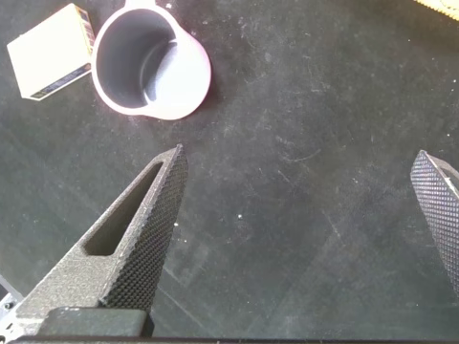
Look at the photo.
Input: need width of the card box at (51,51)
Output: Roughly 6.7 cm.
